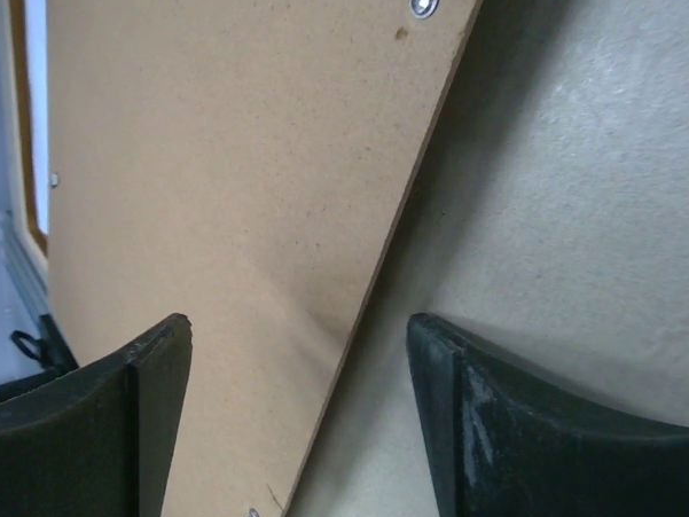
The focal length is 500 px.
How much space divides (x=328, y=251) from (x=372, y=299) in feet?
0.09

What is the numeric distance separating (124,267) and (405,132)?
22.1cm

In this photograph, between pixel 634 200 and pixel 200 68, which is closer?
pixel 634 200

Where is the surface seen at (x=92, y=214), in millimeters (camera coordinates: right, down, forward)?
(-167, -29, 317)

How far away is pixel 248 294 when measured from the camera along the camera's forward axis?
0.18m

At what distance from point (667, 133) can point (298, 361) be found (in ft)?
0.39

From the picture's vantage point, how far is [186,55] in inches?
7.72

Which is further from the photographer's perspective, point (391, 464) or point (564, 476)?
point (391, 464)

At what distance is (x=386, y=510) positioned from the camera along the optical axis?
17.9 centimetres

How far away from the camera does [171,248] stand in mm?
231

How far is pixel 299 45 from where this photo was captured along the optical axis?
0.15m

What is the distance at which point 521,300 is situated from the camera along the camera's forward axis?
0.13m

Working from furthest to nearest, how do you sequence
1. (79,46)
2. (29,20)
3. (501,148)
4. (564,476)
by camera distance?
(29,20) → (79,46) → (501,148) → (564,476)

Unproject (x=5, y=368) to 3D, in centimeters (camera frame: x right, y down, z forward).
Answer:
(-52.4, 17.0, 71.9)

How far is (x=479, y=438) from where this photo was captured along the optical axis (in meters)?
0.09

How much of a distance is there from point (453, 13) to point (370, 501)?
0.533ft

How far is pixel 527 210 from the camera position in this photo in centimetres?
12.5

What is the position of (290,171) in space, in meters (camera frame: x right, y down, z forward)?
(-0.017, -0.027, 0.157)

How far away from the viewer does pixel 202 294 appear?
0.21 m

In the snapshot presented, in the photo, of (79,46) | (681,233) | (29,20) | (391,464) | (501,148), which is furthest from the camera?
(29,20)

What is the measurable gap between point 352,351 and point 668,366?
0.315 ft

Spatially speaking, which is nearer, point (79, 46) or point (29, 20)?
point (79, 46)

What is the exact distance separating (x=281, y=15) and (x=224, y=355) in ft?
0.43
